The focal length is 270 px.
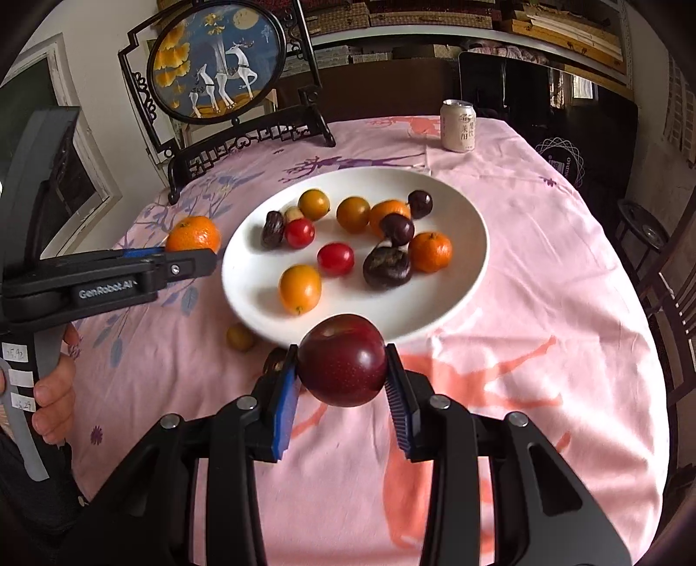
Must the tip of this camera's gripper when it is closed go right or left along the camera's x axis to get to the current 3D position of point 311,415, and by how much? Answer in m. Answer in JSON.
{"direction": "left", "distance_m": 0.024}

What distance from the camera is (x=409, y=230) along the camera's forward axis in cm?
21.6

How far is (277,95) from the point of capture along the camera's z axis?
104.5cm

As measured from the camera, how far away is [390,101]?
95.3cm

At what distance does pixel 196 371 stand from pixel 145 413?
0.08m

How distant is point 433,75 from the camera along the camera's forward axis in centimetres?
81.3

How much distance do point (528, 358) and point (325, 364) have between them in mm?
161

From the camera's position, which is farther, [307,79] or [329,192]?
[307,79]

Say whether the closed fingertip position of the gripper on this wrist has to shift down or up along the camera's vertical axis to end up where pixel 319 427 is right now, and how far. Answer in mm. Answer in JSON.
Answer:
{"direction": "down", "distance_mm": 62}

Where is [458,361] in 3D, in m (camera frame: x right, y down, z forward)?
(0.083, 0.056, 0.175)

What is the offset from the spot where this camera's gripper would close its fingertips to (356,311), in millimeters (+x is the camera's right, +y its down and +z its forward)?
(9, -15, 88)

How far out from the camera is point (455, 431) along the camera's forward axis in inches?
2.38

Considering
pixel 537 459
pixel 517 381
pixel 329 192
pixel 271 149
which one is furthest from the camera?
pixel 271 149

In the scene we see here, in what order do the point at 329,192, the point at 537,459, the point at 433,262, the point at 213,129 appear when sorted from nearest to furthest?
the point at 537,459
the point at 433,262
the point at 329,192
the point at 213,129

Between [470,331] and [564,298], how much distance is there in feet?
0.34

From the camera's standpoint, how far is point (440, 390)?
164 millimetres

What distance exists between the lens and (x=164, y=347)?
232 mm

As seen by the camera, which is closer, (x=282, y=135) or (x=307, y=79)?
(x=282, y=135)

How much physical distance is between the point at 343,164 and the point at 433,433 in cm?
42.1

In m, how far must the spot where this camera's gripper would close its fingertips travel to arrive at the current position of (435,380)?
0.08

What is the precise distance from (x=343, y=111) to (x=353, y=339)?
1.24 meters

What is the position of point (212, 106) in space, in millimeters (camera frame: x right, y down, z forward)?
(-283, -381, 429)

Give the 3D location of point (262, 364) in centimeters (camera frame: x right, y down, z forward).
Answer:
(-6.7, 6.5, 20.5)

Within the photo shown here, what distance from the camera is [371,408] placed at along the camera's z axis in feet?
0.55

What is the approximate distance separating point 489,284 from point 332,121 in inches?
45.92

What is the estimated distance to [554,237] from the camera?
226 mm

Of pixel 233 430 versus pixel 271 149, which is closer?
pixel 233 430
